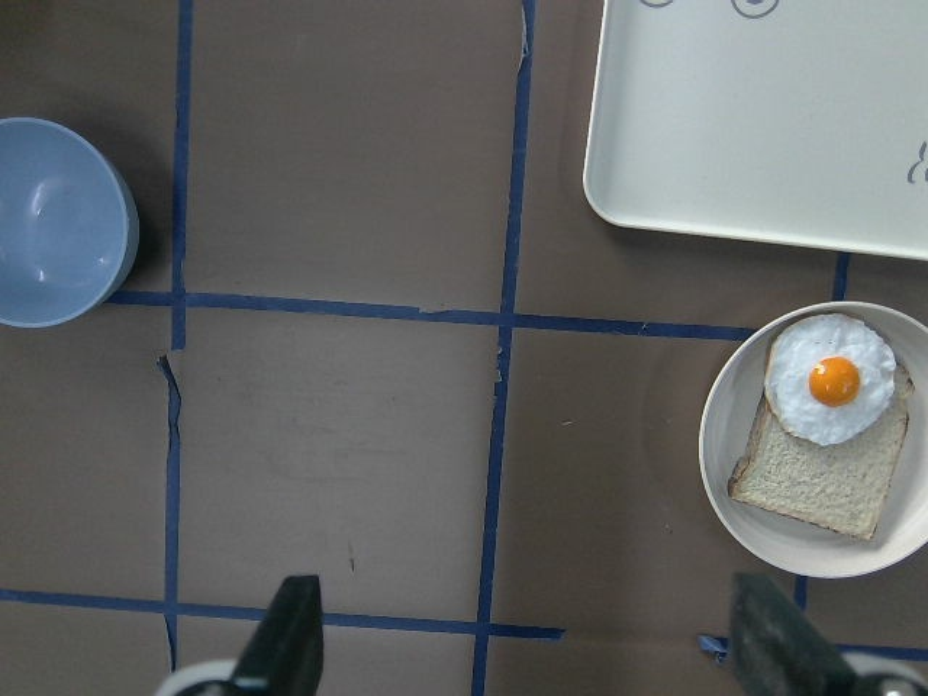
Question: Is the plate seen at (718,421) beyond where the jaws end up after a 6 inches advance along their pointing direction?
Answer: Yes.

Question: To get my fingers lined up with the plate seen at (718,421), which way and how far do I move sideways, in inches?
Answer: 6.5 right

